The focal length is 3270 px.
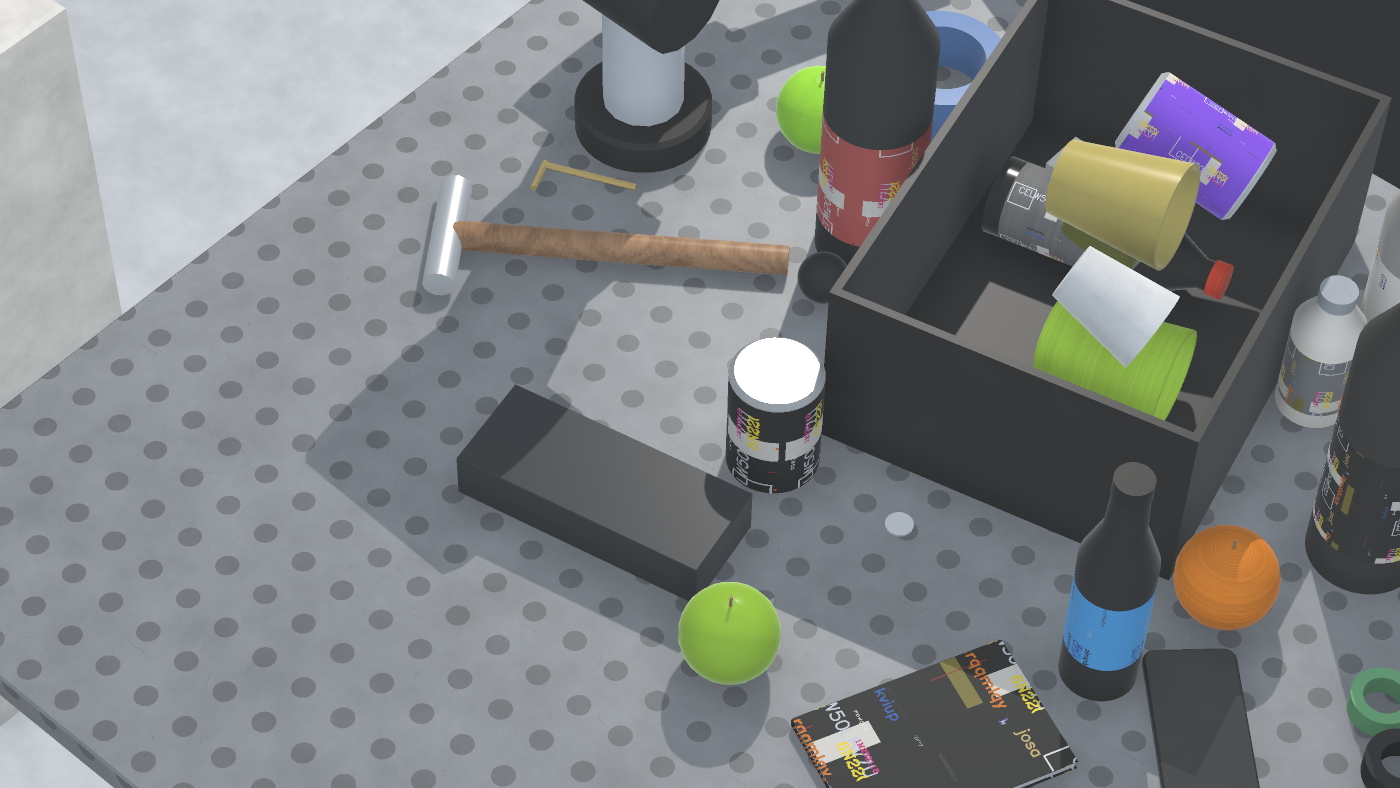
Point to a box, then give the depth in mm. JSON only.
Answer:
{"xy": [604, 493], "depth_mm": 2493}

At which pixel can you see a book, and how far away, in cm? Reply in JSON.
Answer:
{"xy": [939, 730], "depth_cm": 240.2}

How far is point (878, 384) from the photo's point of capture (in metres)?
2.508

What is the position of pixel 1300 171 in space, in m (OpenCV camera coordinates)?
(0.495, -0.183, 2.695)

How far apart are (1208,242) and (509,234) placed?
1.907ft

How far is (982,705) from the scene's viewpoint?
7.928 ft

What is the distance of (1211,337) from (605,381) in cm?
49.4

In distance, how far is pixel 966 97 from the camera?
102.00 inches

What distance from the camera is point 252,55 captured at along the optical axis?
4023 mm

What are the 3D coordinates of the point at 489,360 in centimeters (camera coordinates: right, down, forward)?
(-17.0, -2.7, 263.2)

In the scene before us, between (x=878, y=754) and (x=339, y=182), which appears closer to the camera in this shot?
(x=878, y=754)

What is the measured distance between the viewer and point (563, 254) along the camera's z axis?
2687mm

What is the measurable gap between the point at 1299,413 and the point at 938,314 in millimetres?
301

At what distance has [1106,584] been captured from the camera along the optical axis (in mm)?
2325

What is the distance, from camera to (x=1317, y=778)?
7.849 feet

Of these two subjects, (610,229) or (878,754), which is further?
(610,229)

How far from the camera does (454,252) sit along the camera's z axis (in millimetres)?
2675

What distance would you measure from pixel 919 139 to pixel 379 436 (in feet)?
1.598

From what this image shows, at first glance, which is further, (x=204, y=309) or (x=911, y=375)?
(x=204, y=309)
